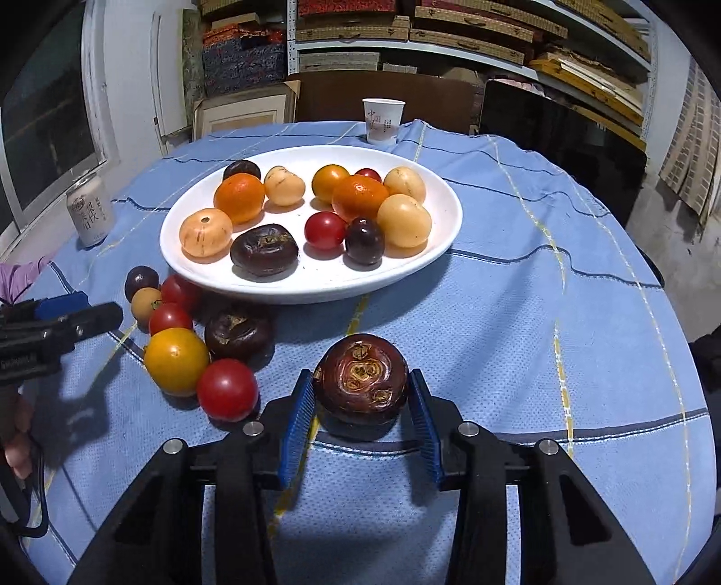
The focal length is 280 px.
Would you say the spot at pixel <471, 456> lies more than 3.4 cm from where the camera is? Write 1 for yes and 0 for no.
1

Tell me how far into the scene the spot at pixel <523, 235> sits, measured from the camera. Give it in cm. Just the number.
24.7

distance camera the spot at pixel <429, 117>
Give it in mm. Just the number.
1031

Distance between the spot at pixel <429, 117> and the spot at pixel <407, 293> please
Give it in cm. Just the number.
123.9

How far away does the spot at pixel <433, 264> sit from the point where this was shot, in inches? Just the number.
8.2

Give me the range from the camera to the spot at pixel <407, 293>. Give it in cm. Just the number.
18.7

